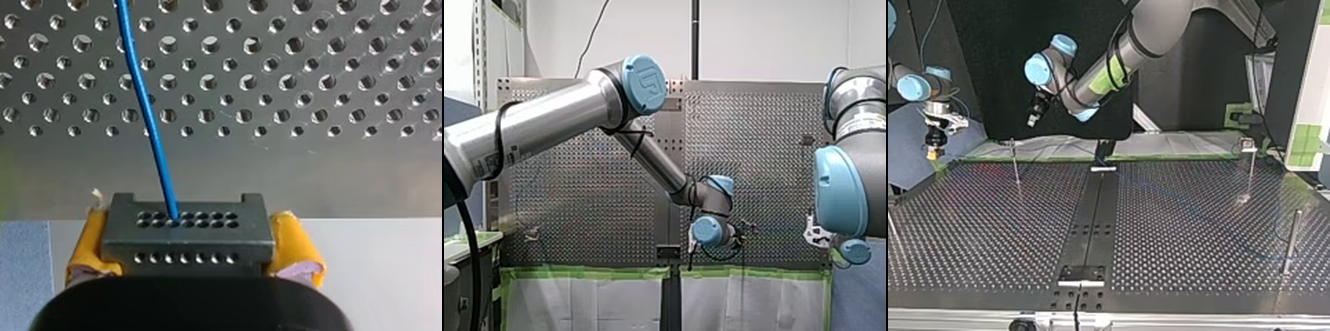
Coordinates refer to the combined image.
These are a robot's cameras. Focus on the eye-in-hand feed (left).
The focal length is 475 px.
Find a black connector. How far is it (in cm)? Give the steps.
Pixel: (186, 234)
Edge pixels: (104, 234), (270, 234)
Apparent span = 270 − 104 = 166 px
Real span ≈ 4.1 cm
Distance = focal length × real span ÷ apparent span = 475 × 4.1 ÷ 166 = 11.7 cm
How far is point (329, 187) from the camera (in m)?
0.287
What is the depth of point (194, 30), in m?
0.222
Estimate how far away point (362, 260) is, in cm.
64.8
